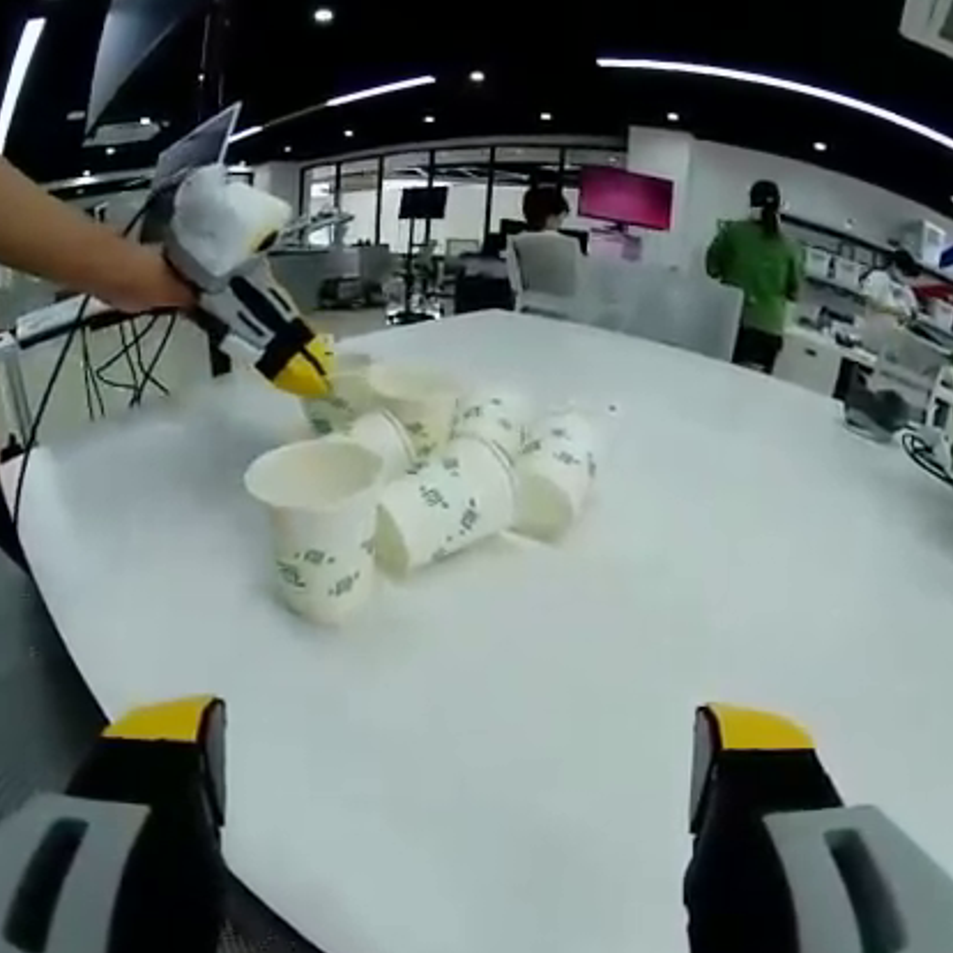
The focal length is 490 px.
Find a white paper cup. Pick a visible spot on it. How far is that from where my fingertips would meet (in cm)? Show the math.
Where the fingertips would meet: pixel (495, 670), depth ≈ 12.8 cm
White paper cup: pixel (456, 502), depth ≈ 29.1 cm
Ahead = object depth - fingertip depth = 29.1 - 12.8 = 16.3 cm
Right of the fingertips ≈ -1.0 cm
Down from the fingertips ≈ -3.7 cm
Straight-line distance = sqrt(ahead^2 + right^2 + down^2) = sqrt(16.3^2 + (-1.0)^2 + (-3.7)^2) = 16.7 cm
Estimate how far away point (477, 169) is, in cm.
478.4
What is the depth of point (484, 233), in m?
5.00
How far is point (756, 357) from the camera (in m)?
2.07
